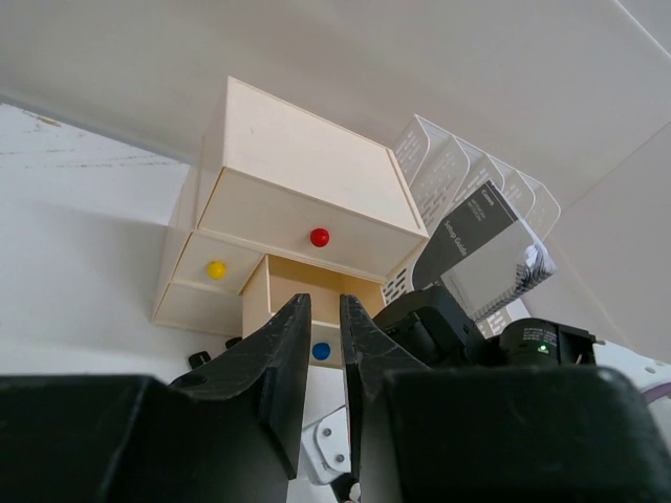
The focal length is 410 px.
- What depth would a depth sensor at the camera report for the spot at (296, 39) (inches)? Roughly is fine. Number only.
= 24
- Does the spot at (593, 178) appear closer to the camera than the spot at (511, 230) in this picture? Yes or no?
= no
- How far away from the viewer does the spot at (402, 87) sit (inches)? Roughly is fine. Number only.
= 27
- What's the camera depth reading for the spot at (238, 241) (inches)? Roughly is fine. Number only.
= 16
- Check: the spot at (512, 69) nearer than 17 inches to camera? Yes or no?
= no
- Can you tell how far the spot at (464, 222) is from the camera (inches)? Roughly is fine. Number only.
= 26
- What's the straight distance from the spot at (511, 230) over to the spot at (238, 241) (inches)? Roughly is fine. Number only.
= 16
